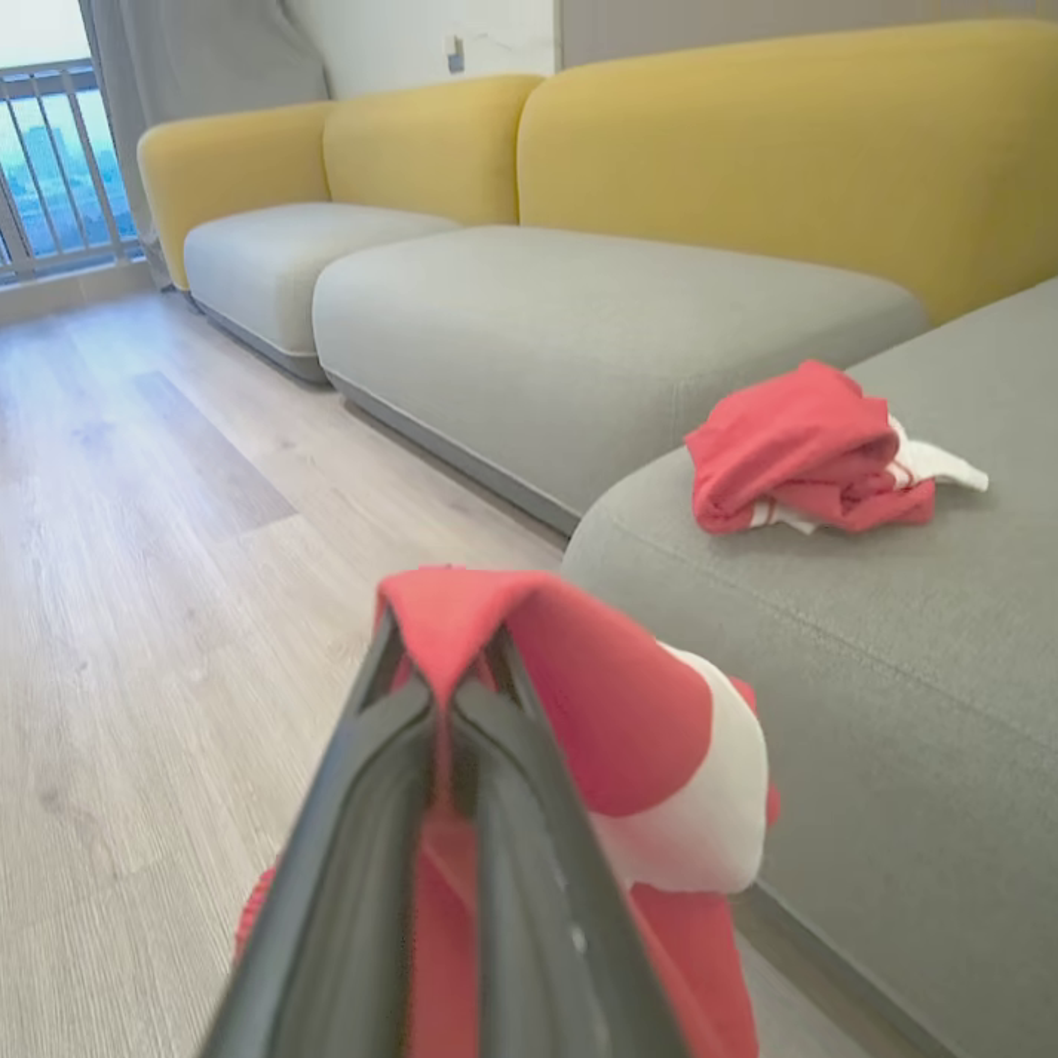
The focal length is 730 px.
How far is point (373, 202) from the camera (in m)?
2.498
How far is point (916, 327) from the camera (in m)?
1.050
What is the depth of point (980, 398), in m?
0.636
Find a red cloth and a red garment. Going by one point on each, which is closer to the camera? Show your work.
Red cloth: at (793, 447), depth ≈ 48.6 cm
Red garment: at (653, 732), depth ≈ 11.5 cm
Comparison: 11.5 < 48.6
Closer to the camera: red garment
